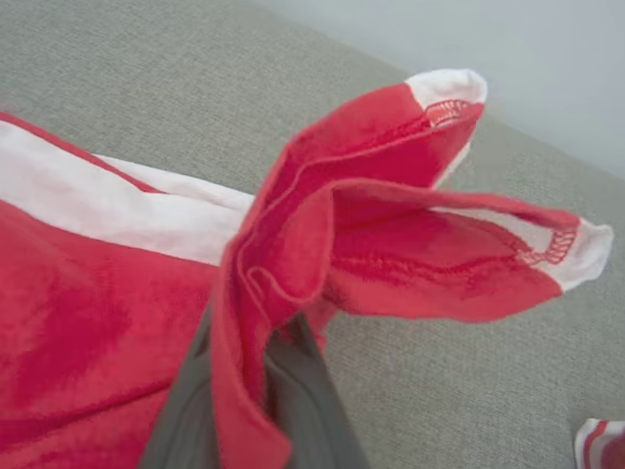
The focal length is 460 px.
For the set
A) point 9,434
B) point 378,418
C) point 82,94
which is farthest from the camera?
point 82,94

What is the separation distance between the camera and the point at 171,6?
311 millimetres

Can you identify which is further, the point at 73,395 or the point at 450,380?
the point at 450,380

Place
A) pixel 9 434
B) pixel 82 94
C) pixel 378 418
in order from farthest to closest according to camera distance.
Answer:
1. pixel 82 94
2. pixel 378 418
3. pixel 9 434

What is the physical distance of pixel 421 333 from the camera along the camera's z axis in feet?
0.743

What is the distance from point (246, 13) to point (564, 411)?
32.1 cm

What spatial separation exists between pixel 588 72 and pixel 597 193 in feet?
0.552

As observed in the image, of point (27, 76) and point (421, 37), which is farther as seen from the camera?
point (421, 37)

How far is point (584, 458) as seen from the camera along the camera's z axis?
21.5 cm

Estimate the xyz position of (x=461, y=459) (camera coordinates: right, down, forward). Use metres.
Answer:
(0.067, 0.101, 0.200)

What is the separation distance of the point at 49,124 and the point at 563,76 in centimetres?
45.3

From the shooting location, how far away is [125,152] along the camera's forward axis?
0.750ft

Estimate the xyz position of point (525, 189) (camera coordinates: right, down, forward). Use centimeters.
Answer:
(14.1, -2.9, 31.8)

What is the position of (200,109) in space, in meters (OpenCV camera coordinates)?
(-0.064, -0.071, 0.261)

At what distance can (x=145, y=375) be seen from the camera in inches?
6.22

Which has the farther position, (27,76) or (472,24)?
(472,24)

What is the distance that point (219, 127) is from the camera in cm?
25.7

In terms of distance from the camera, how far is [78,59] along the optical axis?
0.253 meters

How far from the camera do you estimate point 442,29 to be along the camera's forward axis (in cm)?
46.7

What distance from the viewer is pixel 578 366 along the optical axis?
0.816 feet

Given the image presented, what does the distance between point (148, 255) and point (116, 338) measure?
0.038 metres

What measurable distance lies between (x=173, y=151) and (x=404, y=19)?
0.328m

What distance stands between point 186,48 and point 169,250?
15.9cm
